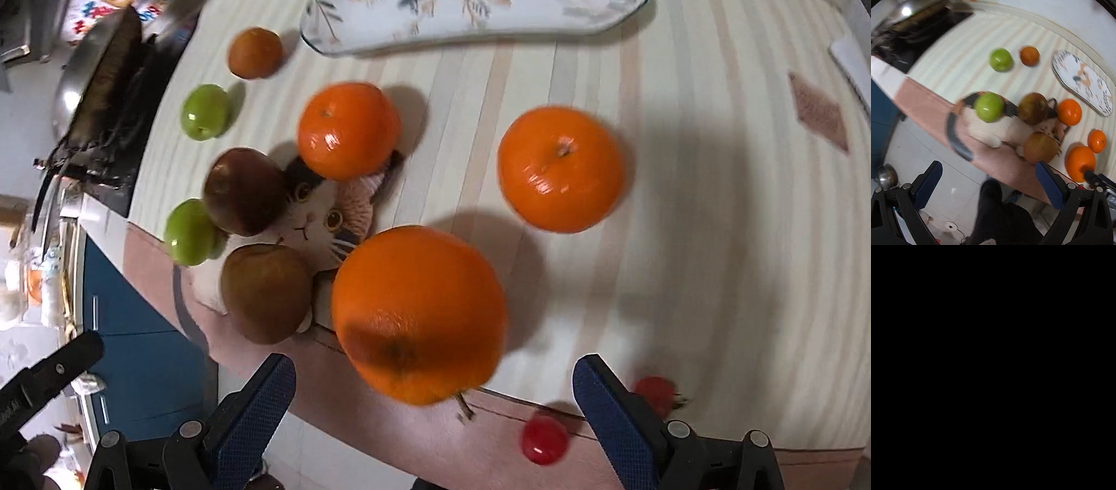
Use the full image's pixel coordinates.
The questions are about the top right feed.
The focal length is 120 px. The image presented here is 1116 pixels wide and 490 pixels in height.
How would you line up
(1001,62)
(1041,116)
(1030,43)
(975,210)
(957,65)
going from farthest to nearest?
(975,210), (1030,43), (957,65), (1001,62), (1041,116)

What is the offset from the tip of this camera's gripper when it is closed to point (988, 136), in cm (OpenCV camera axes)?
(-0.2, -1.6, 7.7)

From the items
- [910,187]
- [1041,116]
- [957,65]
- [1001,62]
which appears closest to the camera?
[910,187]

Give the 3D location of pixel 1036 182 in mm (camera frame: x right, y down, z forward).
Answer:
(82, 112, 187)

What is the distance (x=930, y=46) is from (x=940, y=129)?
0.27 metres

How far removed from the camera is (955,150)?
0.20 meters

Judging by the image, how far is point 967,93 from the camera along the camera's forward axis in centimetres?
22.5

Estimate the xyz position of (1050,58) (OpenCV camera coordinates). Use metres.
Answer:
(0.155, -0.172, 0.249)

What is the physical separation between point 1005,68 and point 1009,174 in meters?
0.21

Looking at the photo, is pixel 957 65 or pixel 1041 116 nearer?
pixel 1041 116

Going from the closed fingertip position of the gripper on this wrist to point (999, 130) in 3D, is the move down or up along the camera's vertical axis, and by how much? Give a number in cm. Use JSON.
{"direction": "up", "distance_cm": 2.6}

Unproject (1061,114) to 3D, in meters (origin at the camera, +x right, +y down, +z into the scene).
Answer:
(0.132, -0.018, 0.196)

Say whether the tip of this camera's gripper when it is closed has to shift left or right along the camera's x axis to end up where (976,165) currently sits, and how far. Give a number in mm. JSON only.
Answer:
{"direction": "left", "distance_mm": 24}

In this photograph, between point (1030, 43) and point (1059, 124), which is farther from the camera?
point (1030, 43)

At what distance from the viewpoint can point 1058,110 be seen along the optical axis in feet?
0.67

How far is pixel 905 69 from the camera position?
24.4 centimetres

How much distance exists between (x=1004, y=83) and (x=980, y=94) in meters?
0.05

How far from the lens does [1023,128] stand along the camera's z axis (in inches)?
8.25

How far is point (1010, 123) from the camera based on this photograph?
0.692ft

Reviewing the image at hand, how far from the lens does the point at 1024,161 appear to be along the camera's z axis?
0.20m

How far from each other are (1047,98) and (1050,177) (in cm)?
18.6

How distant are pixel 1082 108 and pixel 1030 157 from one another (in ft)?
0.61

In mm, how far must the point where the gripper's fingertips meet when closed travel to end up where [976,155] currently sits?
76

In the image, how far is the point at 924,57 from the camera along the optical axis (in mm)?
251

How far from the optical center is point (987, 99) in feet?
0.56

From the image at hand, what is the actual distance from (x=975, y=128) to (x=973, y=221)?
1149mm
